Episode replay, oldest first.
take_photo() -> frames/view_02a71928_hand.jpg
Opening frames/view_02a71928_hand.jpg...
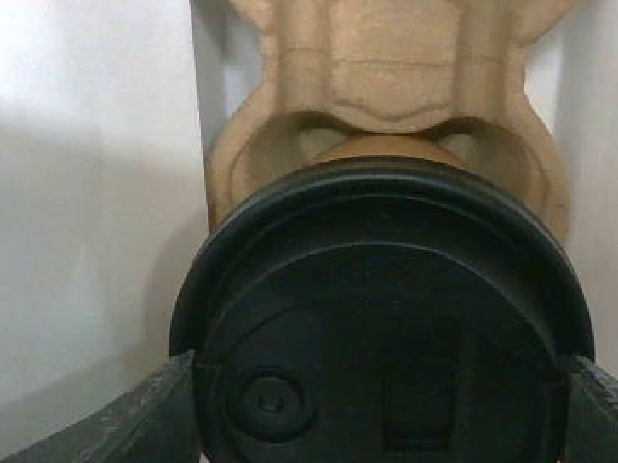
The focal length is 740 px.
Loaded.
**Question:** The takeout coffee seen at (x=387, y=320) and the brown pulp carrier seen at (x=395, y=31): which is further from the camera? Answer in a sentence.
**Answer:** In this photo, of the takeout coffee seen at (x=387, y=320) and the brown pulp carrier seen at (x=395, y=31), the more distant one is the brown pulp carrier.

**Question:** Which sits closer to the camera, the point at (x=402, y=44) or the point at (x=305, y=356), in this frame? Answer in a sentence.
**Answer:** From the camera's viewpoint, the closer of the point at (x=402, y=44) and the point at (x=305, y=356) is the point at (x=305, y=356).

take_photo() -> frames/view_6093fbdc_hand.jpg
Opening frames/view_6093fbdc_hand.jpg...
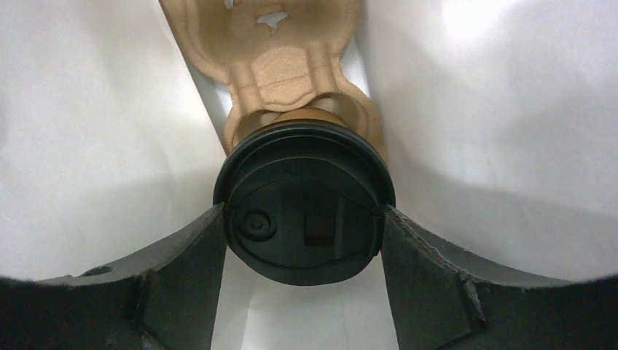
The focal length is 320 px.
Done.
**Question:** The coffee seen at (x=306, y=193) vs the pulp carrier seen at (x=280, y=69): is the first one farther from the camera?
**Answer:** nope

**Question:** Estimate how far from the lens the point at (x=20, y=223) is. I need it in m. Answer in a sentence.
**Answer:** From the lens, the point at (x=20, y=223) is about 0.225 m away.

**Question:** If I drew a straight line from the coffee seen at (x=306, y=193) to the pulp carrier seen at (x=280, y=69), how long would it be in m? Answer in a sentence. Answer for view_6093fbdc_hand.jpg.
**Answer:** A straight line from the coffee seen at (x=306, y=193) to the pulp carrier seen at (x=280, y=69) would be 0.097 m long.

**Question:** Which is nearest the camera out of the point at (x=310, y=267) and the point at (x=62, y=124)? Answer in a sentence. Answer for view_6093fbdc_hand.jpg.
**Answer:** Depth-wise, of the point at (x=310, y=267) and the point at (x=62, y=124), the nearer is the point at (x=310, y=267).

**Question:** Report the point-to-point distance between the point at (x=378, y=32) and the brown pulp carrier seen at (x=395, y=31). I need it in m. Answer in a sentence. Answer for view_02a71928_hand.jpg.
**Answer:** distance from the point at (x=378, y=32) to the brown pulp carrier seen at (x=395, y=31) is roughly 0.004 m

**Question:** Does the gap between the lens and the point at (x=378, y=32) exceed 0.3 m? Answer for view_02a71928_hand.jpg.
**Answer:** nope

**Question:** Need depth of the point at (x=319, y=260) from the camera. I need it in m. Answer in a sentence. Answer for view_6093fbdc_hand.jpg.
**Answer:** The estimated depth of the point at (x=319, y=260) from the camera is 0.147 m.

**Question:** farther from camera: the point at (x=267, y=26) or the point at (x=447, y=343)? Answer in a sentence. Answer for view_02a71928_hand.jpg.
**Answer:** Comparing how far the point at (x=267, y=26) and the point at (x=447, y=343) are from the camera, the farther is the point at (x=267, y=26).

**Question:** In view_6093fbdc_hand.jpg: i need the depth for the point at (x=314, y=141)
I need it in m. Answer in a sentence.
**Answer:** Seen from the camera, the point at (x=314, y=141) lies at a depth of 0.136 m.

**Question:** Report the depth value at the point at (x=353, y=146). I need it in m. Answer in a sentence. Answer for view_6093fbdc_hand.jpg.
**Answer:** Seen from the camera, the point at (x=353, y=146) lies at a depth of 0.137 m.

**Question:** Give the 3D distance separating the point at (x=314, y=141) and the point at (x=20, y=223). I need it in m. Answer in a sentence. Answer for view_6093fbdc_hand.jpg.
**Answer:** The straight-line distance between the point at (x=314, y=141) and the point at (x=20, y=223) is 0.233 m.

